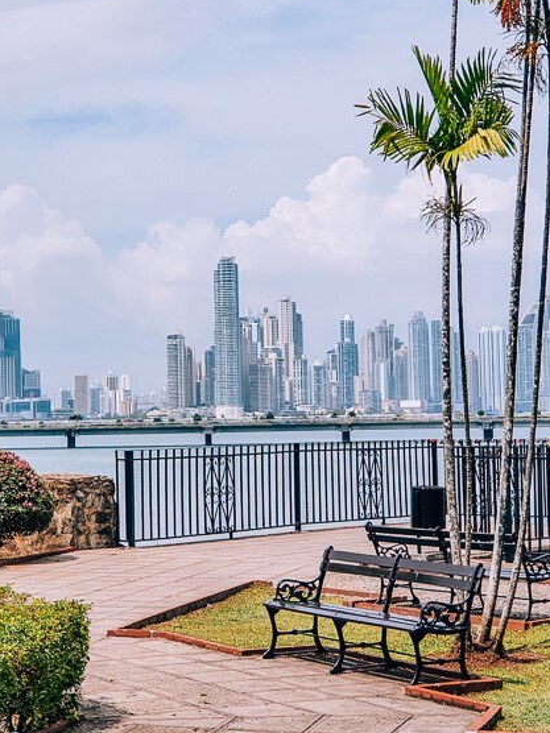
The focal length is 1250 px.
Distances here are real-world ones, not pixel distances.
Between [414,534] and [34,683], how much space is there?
20.1ft

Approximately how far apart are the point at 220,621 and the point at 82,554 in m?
5.35

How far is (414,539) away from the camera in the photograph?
40.4 feet

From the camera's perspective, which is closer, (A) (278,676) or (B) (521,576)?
(A) (278,676)

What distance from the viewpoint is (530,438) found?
9392 mm

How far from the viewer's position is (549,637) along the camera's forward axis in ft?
32.7

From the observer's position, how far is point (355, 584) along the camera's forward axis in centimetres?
1293

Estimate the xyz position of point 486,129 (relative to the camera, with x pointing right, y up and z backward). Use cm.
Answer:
(152, 171, -900)

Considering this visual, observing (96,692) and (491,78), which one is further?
(491,78)

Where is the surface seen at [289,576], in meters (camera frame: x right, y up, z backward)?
(0.15, -2.21, -13.18)

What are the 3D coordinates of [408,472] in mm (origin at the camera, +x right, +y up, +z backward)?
(2405, -1916, -22663)

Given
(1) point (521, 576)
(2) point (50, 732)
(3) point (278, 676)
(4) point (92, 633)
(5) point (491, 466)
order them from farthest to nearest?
(5) point (491, 466) → (1) point (521, 576) → (4) point (92, 633) → (3) point (278, 676) → (2) point (50, 732)

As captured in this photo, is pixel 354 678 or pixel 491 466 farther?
pixel 491 466

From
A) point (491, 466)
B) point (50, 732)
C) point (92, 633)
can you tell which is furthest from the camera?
point (491, 466)

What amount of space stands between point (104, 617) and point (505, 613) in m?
3.64

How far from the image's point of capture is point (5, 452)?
15204mm

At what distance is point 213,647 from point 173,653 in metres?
0.31

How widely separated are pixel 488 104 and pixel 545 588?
540cm

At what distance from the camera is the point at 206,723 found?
7090mm

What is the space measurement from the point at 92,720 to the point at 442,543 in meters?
5.31

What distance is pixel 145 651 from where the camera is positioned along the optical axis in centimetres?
935

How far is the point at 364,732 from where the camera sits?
6.89 meters

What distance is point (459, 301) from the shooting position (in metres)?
9.78
